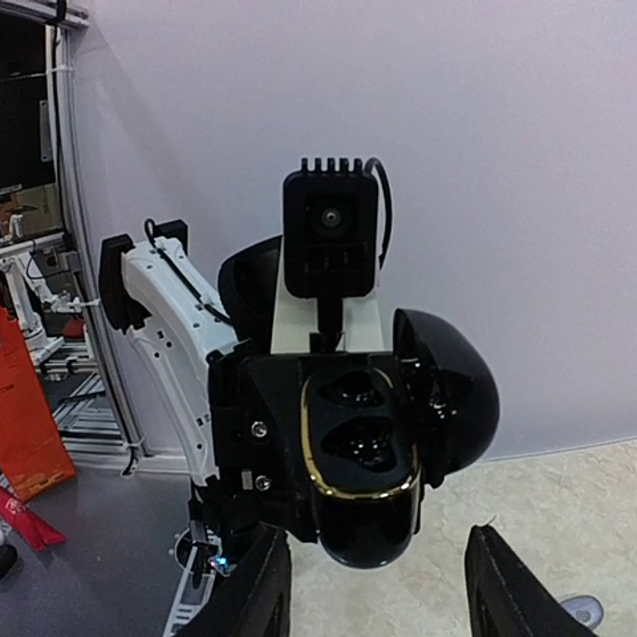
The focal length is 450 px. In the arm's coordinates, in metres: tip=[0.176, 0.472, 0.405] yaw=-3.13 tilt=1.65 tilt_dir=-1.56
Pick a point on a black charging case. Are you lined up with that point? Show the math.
Black charging case: at (360, 471)
Where the gripper would land if lowered straight down: (376, 550)
Error right in the picture ~ -0.002 m
Error up in the picture ~ -0.002 m
Picture right, in the arm's axes = (cos(yaw), sin(yaw)) = (cos(-3.13), sin(-3.13)) = (-1.000, -0.012)
Picture up, in the arm's axes = (-sin(yaw), cos(yaw)) = (0.012, -1.000)
Move = error right * picture right + error up * picture up = -0.002 * (-1.000, -0.012) + (-0.002) * (0.012, -1.000) = (0.002, 0.002) m
New position = tip + move = (0.176, 0.472) + (0.002, 0.002) = (0.178, 0.474) m
Distance to move = sqrt(0.002**2 + 0.002**2) = 0.003 m
Lined up (within 0.02 m)? 0.003 < 0.02, so yes
